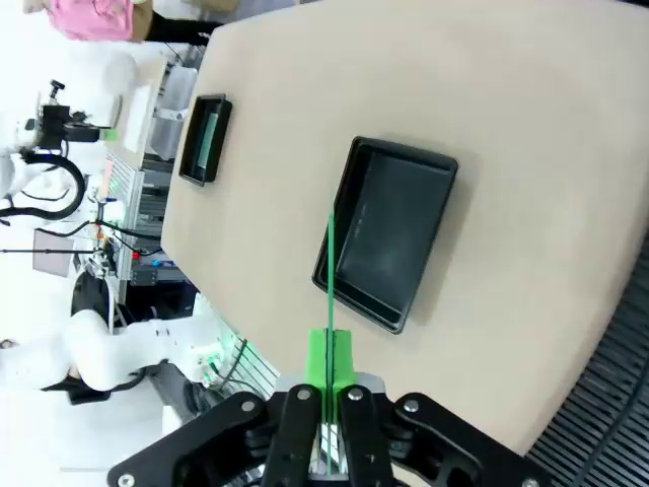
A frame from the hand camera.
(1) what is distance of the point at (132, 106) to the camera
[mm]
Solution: 1722
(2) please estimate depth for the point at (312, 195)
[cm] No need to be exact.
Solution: 50
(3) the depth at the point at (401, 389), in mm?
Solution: 391
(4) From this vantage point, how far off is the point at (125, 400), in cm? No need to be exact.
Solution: 268
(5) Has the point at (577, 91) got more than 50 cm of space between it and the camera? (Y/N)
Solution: N
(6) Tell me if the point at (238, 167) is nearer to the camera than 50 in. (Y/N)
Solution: Y
